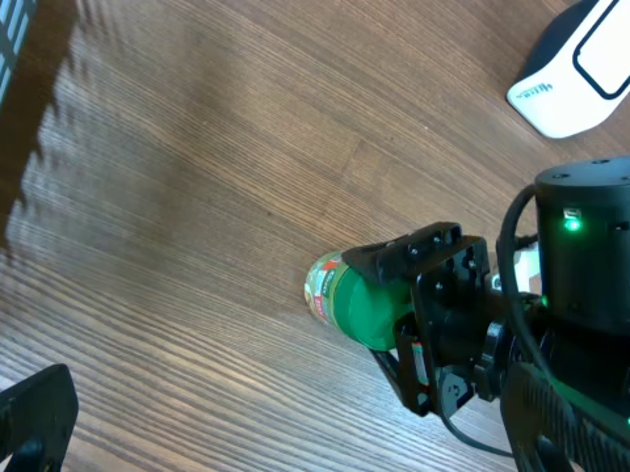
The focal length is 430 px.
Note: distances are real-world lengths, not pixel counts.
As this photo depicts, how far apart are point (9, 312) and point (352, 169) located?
299 millimetres

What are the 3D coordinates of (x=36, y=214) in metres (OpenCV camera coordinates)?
(-0.205, -0.016, 0.300)

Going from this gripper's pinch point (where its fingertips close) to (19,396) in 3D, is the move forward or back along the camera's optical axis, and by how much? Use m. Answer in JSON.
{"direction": "back", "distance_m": 0.021}

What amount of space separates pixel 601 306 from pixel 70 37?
0.37 metres

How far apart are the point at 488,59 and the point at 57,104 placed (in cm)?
41.6

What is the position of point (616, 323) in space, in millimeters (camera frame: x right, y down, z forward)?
(115, 34, 169)

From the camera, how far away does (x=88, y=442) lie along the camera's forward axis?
312 mm

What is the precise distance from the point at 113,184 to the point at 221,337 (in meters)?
0.15

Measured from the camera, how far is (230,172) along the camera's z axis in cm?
35.4

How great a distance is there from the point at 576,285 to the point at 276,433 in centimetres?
28.3

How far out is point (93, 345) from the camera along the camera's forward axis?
1.029 feet

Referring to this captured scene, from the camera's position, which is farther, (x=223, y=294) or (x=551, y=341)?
(x=223, y=294)

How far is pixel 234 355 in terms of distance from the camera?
355mm

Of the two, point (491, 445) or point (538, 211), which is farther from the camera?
point (491, 445)

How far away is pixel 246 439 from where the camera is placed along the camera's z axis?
358mm

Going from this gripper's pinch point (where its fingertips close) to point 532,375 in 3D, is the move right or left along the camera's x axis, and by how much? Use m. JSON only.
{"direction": "right", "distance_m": 0.050}

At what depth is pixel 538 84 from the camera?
1.417ft

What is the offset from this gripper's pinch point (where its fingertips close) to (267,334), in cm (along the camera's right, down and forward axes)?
(-3.5, 5.2, 27.1)

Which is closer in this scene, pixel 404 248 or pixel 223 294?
pixel 404 248

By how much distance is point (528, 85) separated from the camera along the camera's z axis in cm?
44.0

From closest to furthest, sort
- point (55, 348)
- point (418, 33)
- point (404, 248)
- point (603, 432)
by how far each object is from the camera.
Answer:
point (603, 432) → point (404, 248) → point (55, 348) → point (418, 33)

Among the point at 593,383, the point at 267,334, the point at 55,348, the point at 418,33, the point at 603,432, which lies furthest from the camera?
the point at 418,33

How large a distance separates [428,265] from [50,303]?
268 mm

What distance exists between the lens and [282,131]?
0.37 metres

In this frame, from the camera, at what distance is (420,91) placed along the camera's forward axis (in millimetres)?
426

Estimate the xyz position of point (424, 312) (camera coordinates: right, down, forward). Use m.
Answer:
(0.060, 0.042, 0.236)

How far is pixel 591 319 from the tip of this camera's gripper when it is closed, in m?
0.14
